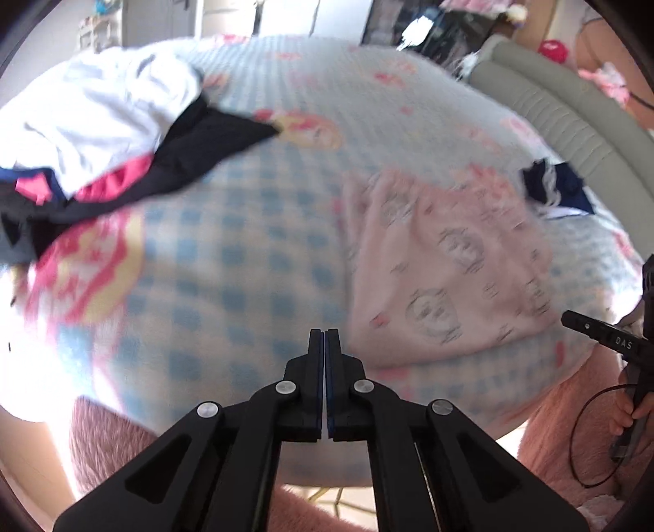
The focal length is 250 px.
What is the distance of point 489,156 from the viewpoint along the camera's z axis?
0.462m

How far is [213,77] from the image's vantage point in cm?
43.8

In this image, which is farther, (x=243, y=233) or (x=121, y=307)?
(x=243, y=233)

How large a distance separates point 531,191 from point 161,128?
647mm

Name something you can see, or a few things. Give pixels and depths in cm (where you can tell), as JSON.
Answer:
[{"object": "grey headboard", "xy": [572, 102]}, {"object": "blue checked blanket", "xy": [228, 262], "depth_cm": 15.0}]

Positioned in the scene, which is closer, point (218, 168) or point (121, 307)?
point (121, 307)

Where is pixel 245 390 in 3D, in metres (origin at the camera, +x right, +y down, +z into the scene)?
(-0.038, 0.060, 0.113)

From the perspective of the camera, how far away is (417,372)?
0.502ft

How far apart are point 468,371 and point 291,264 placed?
0.524 feet

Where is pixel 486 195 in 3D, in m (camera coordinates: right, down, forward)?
(0.268, -0.123, 0.331)

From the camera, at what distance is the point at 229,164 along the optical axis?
225 mm

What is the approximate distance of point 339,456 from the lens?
121mm

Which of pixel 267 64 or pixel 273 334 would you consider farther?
pixel 267 64

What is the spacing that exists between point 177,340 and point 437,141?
1.690ft

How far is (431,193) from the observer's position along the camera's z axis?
21.9 centimetres

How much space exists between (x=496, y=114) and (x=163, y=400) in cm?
107.7

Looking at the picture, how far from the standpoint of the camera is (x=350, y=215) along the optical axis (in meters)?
0.208

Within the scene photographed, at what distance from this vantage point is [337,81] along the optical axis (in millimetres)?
522
